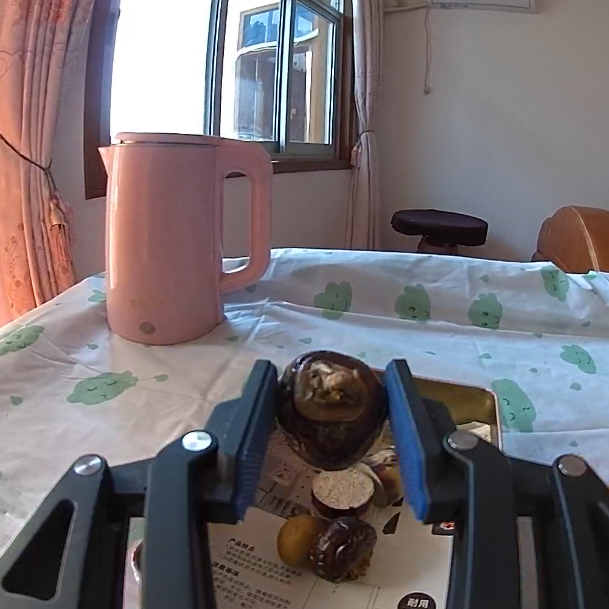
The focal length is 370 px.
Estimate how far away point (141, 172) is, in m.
0.313
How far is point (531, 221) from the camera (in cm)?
226.4
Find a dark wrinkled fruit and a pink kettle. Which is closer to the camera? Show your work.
Dark wrinkled fruit: pixel (332, 402), depth ≈ 10.6 cm
Pink kettle: pixel (163, 237), depth ≈ 33.9 cm
Compare the depths: 10.6 < 33.9
Answer: dark wrinkled fruit
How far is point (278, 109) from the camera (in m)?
1.776
